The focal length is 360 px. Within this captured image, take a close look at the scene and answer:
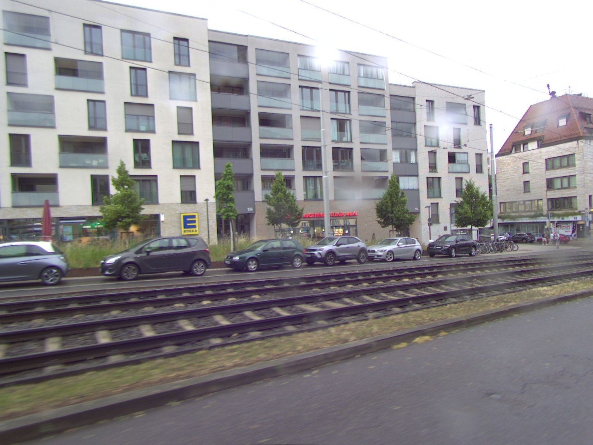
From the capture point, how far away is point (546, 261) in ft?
62.8

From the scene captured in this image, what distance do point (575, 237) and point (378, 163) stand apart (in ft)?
126

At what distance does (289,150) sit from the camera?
36154 mm

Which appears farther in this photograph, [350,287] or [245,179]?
[245,179]

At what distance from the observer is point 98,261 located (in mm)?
13187

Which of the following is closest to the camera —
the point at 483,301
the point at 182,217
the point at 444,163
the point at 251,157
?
the point at 483,301

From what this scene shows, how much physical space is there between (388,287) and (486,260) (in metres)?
11.7

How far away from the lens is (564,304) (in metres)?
7.58

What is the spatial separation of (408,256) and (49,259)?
775 inches

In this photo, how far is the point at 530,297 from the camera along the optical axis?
763 centimetres

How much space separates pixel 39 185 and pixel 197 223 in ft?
46.0

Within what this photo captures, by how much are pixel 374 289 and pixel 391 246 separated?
13482 mm

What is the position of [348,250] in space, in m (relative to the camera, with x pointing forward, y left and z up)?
(20.30, -2.84, -1.51)

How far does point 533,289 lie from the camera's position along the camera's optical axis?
8793mm

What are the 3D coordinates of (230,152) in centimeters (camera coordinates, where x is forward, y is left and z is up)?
(3514, 639, 649)

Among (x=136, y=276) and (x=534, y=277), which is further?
(x=136, y=276)

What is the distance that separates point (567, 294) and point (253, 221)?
91.7 feet

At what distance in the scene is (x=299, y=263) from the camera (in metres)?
18.2

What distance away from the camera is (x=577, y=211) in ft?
185

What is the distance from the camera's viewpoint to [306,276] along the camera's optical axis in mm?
12360

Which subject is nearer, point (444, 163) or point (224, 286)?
point (224, 286)

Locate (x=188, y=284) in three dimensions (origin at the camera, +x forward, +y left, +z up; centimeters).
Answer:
(1002, 299, -166)

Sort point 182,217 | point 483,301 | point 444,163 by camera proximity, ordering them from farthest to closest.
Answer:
point 444,163 → point 182,217 → point 483,301
